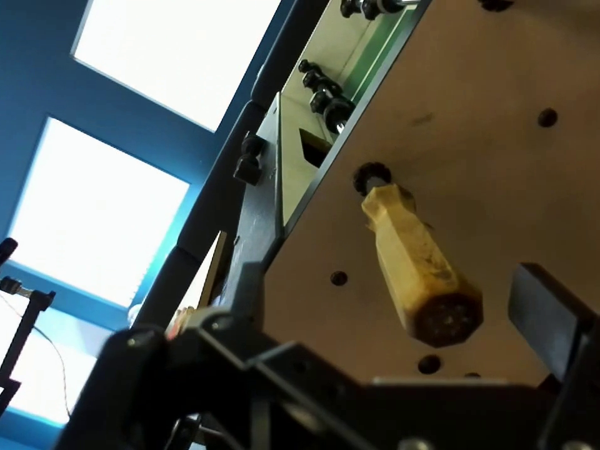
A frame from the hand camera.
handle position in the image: (419, 262)
